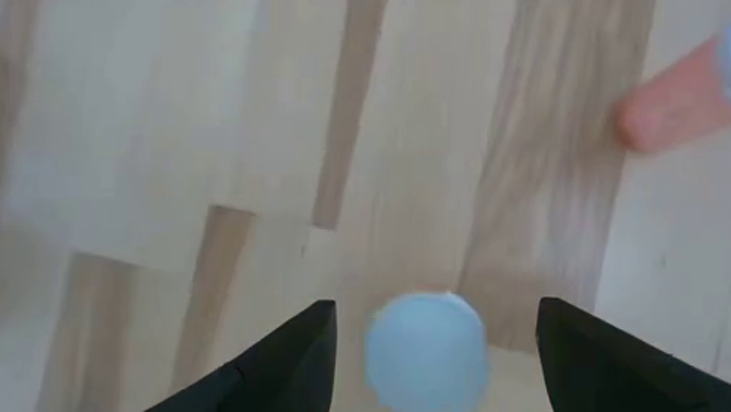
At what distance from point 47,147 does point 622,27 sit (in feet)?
0.68

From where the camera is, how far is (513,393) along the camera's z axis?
0.16 meters

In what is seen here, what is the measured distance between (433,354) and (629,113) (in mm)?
113

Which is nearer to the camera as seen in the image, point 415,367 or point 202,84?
point 415,367

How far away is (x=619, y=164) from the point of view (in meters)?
0.16

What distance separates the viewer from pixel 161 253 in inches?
6.66

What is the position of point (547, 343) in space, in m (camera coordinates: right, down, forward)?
(0.038, 0.029, 0.099)

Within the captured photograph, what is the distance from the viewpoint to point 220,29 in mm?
176

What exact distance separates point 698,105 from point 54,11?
0.693ft

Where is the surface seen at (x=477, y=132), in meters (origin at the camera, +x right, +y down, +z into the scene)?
(0.039, -0.025, 0.168)

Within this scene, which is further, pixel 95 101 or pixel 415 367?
pixel 95 101

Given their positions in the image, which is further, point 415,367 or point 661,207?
point 661,207

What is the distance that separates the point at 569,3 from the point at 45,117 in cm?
19.1

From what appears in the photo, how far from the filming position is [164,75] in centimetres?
17.6

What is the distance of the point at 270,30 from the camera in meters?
0.17

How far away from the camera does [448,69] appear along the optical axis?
0.17 metres

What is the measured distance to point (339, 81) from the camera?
0.565 feet

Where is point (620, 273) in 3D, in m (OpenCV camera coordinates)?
(0.087, 0.023, 0.161)

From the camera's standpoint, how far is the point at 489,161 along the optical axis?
0.17 metres

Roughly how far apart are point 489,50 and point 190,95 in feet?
0.35

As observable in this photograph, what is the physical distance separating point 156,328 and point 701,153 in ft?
0.65
